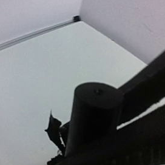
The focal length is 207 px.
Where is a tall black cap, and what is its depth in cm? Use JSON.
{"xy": [91, 117], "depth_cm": 5.8}
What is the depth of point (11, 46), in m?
0.625
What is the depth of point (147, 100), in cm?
7.1
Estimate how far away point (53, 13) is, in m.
0.749
